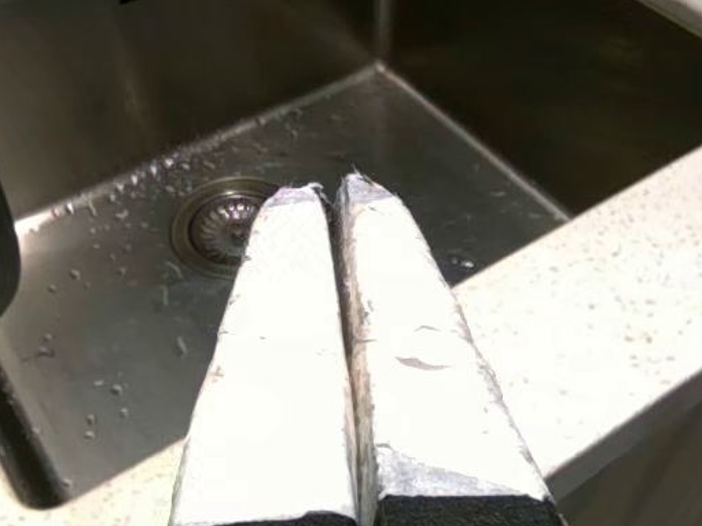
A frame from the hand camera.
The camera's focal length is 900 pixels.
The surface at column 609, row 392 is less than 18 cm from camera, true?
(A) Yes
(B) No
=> (B) No
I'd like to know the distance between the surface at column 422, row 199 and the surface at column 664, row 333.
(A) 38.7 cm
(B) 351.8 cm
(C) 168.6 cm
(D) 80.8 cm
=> (A) 38.7 cm
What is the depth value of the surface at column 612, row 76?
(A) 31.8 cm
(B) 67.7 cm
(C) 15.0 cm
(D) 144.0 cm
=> (B) 67.7 cm
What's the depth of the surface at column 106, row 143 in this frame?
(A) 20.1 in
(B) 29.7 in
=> (B) 29.7 in
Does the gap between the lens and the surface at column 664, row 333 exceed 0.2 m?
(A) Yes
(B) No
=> (A) Yes
